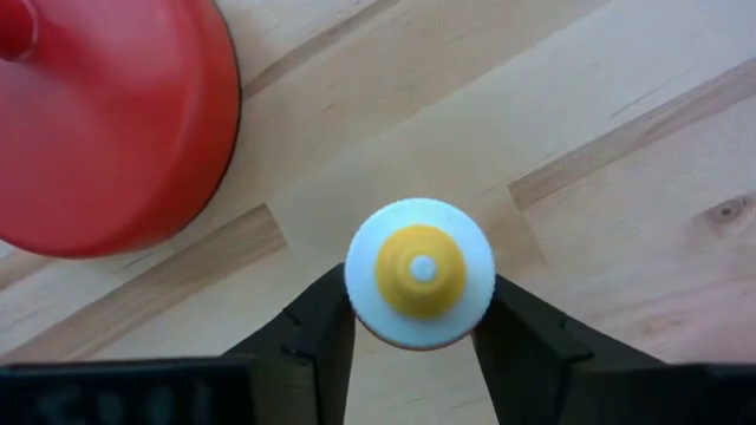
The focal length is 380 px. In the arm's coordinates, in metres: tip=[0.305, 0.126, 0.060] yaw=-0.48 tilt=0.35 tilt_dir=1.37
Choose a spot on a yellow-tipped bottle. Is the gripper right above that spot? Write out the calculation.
Yellow-tipped bottle: pixel (419, 274)
Going straight down, the gripper lands at: (416, 283)
Gap right in the image: about 0.001 m
Gap up in the image: about 0.009 m
Image right, in the arm's axes = (cos(yaw), sin(yaw)) = (cos(-0.48), sin(-0.48)) = (0.887, -0.462)
Image up, in the arm's axes = (-sin(yaw), cos(yaw)) = (0.462, 0.887)
Move = gap right * image right + gap up * image up = 0.001 * (0.887, -0.462) + 0.009 * (0.462, 0.887) = (0.005, 0.008) m
Target = tip + move = (0.305, 0.126) + (0.005, 0.008) = (0.310, 0.134) m
Distance to move = sqrt(0.005^2 + 0.008^2) = 0.009 m
Lined up (within 0.02 m)? 0.009 < 0.02, so yes
